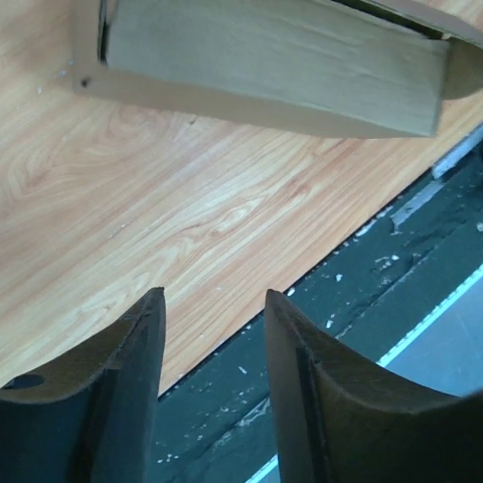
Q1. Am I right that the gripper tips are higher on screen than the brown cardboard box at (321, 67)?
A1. No.

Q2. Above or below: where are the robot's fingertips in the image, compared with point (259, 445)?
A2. Above.

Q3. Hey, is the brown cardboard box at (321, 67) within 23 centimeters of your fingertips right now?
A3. Yes.

